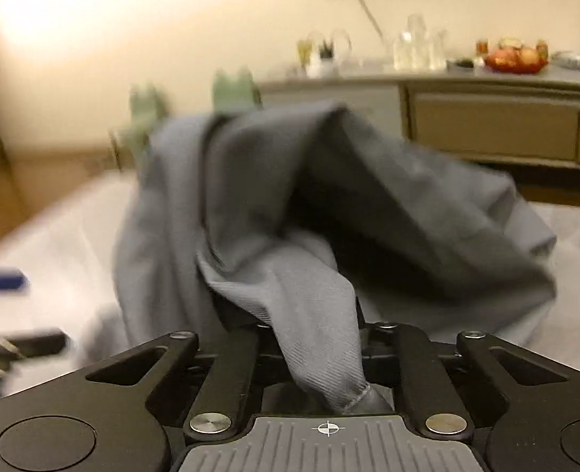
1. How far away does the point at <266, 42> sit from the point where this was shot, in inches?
72.0 inches
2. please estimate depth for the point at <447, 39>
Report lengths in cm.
140.7 centimeters
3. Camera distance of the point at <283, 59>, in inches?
72.2 inches
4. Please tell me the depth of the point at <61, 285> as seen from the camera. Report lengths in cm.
50.1 centimeters
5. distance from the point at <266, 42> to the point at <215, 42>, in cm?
33.2 centimeters
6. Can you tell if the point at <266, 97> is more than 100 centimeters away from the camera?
yes
